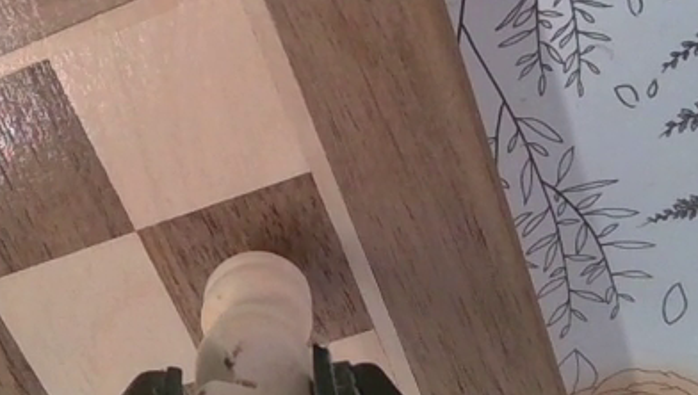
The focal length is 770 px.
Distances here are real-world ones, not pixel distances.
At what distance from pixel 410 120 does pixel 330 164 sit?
0.045 ft

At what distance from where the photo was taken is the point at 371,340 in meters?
0.132

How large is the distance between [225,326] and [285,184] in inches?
1.07

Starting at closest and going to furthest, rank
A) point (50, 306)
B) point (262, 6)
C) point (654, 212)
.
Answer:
point (262, 6)
point (50, 306)
point (654, 212)

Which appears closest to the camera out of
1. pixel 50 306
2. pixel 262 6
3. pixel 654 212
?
pixel 262 6

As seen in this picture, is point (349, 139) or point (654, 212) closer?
point (349, 139)

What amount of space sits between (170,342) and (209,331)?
3.3 cm

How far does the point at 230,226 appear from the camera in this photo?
0.395ft

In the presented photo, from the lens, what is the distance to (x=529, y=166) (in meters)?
0.146

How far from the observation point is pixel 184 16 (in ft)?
0.345

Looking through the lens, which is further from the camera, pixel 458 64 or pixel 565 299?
pixel 565 299

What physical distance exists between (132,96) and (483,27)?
62 mm

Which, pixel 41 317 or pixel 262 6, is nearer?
pixel 262 6

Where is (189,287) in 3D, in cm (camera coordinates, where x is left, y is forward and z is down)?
(2.7, 12.5, 1.5)

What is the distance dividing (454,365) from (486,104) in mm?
46

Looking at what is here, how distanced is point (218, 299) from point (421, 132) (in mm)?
38

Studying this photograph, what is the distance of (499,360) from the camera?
13.4cm

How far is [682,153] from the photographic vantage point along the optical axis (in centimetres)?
14.6

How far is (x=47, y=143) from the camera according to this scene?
11.2 centimetres

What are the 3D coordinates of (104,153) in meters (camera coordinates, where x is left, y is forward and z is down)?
(0.038, 0.114, -0.007)

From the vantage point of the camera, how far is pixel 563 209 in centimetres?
15.0

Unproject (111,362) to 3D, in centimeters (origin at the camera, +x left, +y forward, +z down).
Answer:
(4.2, 13.1, 2.9)

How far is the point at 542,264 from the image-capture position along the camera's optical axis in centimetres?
15.5
